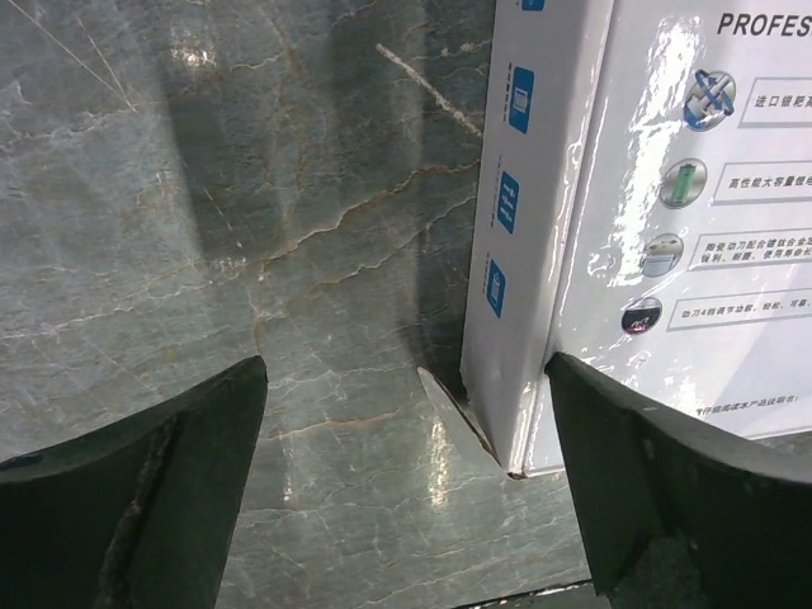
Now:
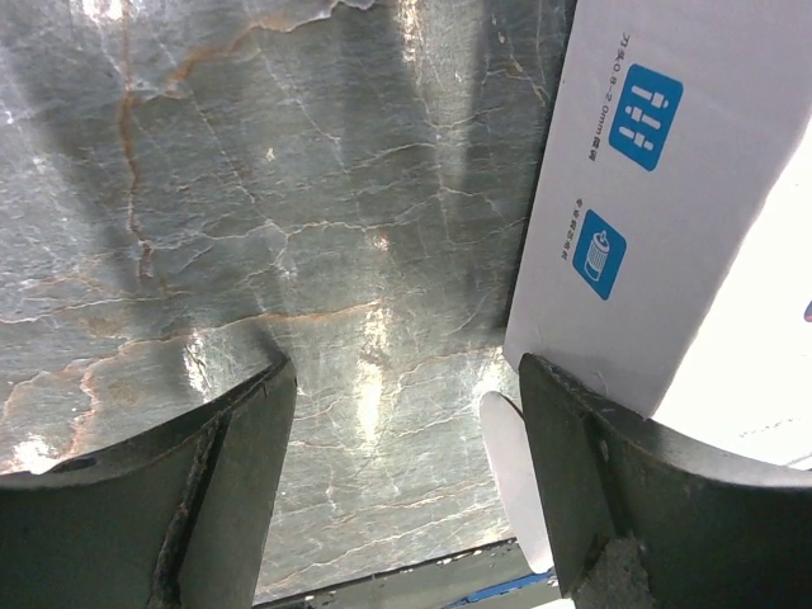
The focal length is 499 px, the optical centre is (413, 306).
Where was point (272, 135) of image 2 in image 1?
[329, 328]
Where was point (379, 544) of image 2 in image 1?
[418, 588]
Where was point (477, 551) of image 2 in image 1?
[503, 600]
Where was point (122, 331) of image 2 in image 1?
hidden
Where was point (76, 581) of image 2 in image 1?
on the gripper
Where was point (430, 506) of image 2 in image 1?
[455, 557]
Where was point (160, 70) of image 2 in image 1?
[274, 307]
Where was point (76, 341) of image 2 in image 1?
hidden
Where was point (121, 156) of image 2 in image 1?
[253, 346]
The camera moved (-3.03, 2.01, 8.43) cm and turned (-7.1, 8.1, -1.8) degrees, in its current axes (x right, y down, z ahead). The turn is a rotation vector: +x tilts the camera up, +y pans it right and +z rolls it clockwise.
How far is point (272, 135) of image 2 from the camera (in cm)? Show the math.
Same point in image 1: (329, 328)
Lens distortion: small
Corrected for the turn = (329, 328) rotated by (7.1, -8.1, 1.8) degrees = (254, 262)
Shift in y = 262 - 135 = 127 px
Pixels from centre = 262 - 306 = -44 px
Depth = (focal length * move down - pixels from centre * move ahead) / shift = (499 * 2.01 - (-44) * 8.43) / 127 = (1002.99 - (-370.92)) / 127 = 1373.91 / 127 = 10.8 cm
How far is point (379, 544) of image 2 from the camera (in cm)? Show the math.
Same point in image 1: (418, 588)
Lens distortion: small
Corrected for the turn = (418, 588) rotated by (7.1, -8.1, 1.8) degrees = (341, 512)
Shift in x = 341 - 379 = -38 px
Pixels from centre = 341 - 413 = -72 px
Depth = (focal length * move right - pixels from centre * move ahead) / shift = (499 * (-3.03) - (-72) * 8.43) / (-38) = (-1511.97 - (-606.96)) / (-38) = -905.01 / (-38) = 23.8 cm
